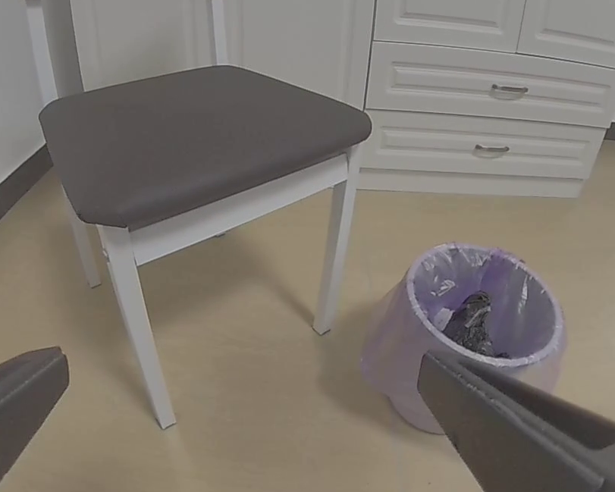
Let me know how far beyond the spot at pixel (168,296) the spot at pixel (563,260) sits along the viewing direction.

0.189m.

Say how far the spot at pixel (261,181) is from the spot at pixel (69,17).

0.993m.

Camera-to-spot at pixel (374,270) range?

0.930m.

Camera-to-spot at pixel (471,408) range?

0.080m.

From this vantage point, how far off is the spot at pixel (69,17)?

0.885m.

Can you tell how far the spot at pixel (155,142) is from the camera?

0.403m.

